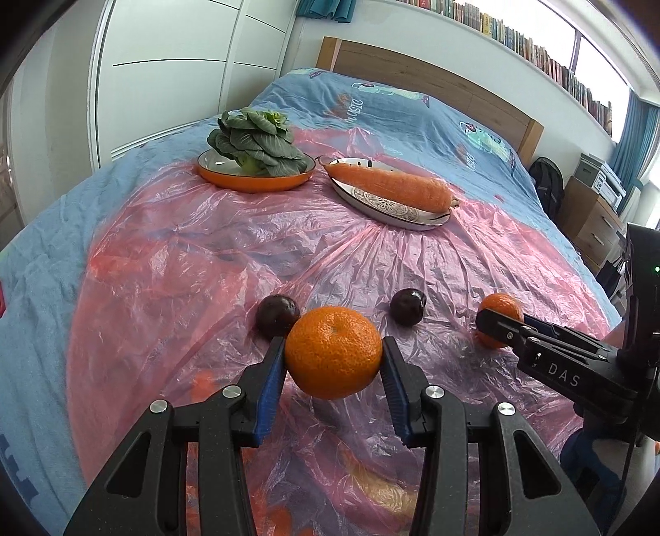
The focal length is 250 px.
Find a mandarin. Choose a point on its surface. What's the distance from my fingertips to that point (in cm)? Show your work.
Where the fingertips would meet: pixel (330, 344), depth: about 13.1 cm
Mandarin: pixel (333, 353), depth: about 9.7 cm
Forward = object depth - fingertip depth = 9.7 - 13.1 = -3.4 cm
Right of the fingertips: about 0.1 cm
Down from the fingertips: about -0.5 cm
Distance = sqrt(forward^2 + right^2 + down^2) = sqrt((-3.4)^2 + 0.1^2 + (-0.5)^2) = 3.4 cm
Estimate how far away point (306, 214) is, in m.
0.248
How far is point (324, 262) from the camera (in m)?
0.206
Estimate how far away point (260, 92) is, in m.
1.192
